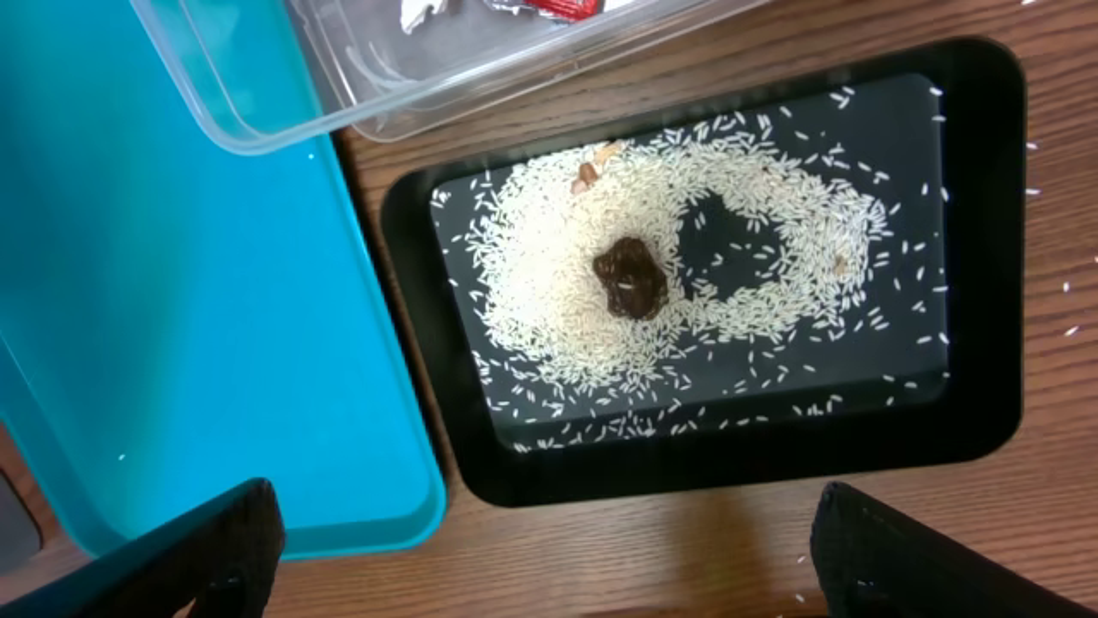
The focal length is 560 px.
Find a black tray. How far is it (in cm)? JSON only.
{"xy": [947, 423], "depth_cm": 28.3}
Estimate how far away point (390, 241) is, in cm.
28.9
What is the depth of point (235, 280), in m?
0.33
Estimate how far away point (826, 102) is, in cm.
25.1
